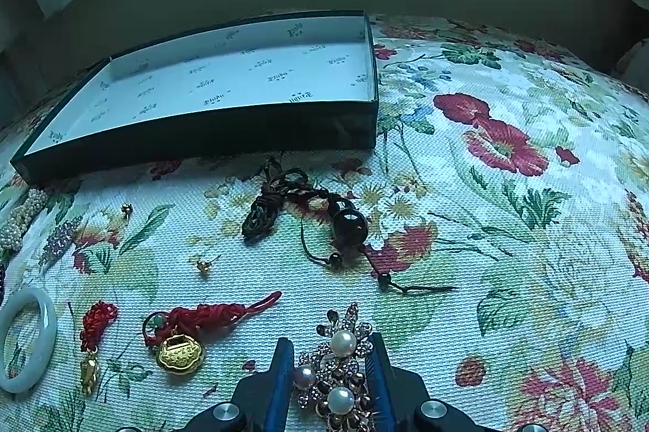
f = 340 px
closest to lens, the dark bead @ (348, 224) or the floral bedspread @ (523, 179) = the dark bead
the dark bead @ (348, 224) grasp width = 0.017 m
